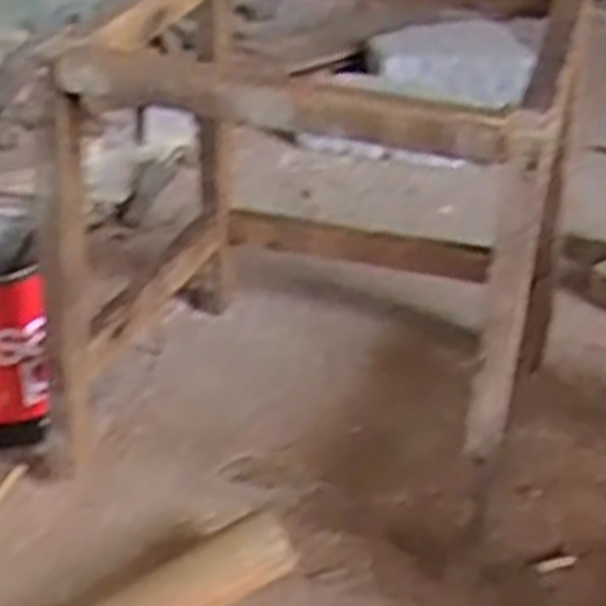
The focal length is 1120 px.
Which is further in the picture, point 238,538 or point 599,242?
point 599,242

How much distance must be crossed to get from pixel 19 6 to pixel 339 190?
583 mm

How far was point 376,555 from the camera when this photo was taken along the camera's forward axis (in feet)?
2.62

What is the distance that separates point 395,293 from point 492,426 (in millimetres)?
343

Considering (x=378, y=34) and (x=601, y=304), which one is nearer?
(x=601, y=304)

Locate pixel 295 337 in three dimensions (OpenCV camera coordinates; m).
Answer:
(-0.007, 0.033, 1.037)

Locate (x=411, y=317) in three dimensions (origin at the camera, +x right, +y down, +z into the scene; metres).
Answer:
(0.102, 0.014, 1.054)

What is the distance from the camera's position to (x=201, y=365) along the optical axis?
3.250ft

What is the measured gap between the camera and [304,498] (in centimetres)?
84.9

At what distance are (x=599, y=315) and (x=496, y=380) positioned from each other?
1.322 feet

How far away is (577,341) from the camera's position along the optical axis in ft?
3.42

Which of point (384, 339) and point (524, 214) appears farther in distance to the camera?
point (384, 339)

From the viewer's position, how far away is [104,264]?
113.9 cm

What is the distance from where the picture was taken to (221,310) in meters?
1.05

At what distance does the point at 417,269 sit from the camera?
3.225 ft

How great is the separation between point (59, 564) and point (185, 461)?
134 mm

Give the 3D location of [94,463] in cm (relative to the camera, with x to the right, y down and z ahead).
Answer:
(-16.5, 12.7, 87.5)

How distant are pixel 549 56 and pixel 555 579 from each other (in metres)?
0.36

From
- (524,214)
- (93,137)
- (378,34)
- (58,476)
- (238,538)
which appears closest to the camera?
(524,214)

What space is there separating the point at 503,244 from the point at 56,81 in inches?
11.32

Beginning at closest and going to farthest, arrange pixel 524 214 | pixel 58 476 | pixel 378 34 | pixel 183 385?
pixel 524 214
pixel 58 476
pixel 183 385
pixel 378 34

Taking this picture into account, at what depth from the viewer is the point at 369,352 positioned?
39.40 inches

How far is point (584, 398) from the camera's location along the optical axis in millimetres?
970
